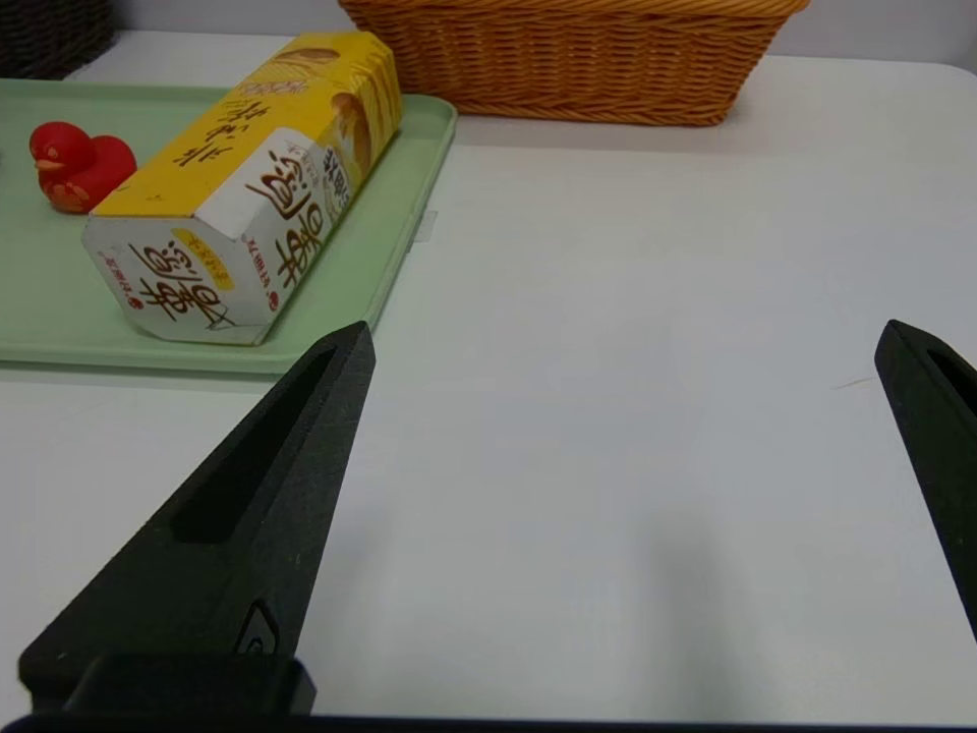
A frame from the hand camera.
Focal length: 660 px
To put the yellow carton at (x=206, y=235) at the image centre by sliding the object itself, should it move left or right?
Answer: right
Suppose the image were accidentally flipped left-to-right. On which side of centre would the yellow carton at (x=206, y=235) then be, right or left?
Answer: right
